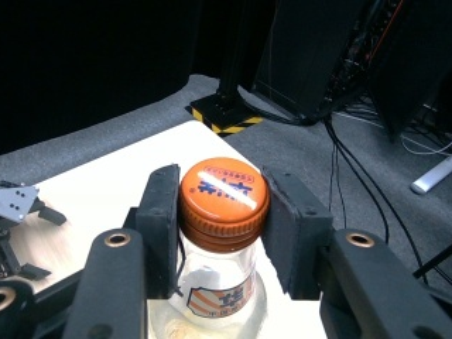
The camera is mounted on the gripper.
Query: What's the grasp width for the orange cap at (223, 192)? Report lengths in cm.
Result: 2.5 cm, roughly.
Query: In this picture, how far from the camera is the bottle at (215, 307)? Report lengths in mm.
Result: Close to 103 mm.
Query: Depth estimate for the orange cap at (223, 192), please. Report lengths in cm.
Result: About 9.0 cm from the camera.
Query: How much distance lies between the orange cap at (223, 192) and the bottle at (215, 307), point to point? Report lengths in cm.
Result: About 4.2 cm.
